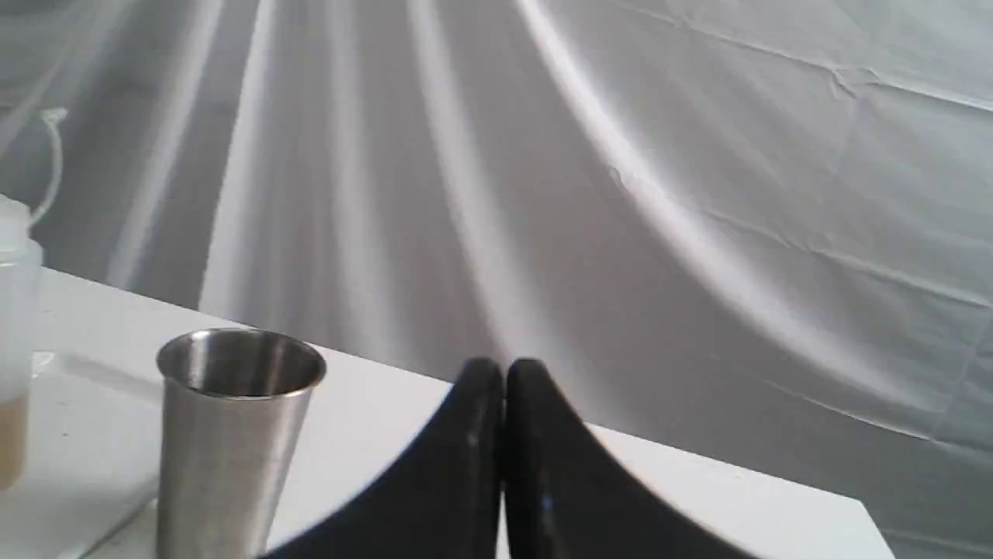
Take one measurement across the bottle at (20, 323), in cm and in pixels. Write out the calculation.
Real size ≈ 16.3 cm
Endpoints: (20, 203), (20, 474)
Apparent size = 474 - 203 = 271 px
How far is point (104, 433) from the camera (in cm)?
47.5
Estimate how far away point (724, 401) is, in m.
0.868
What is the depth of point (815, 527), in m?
0.631
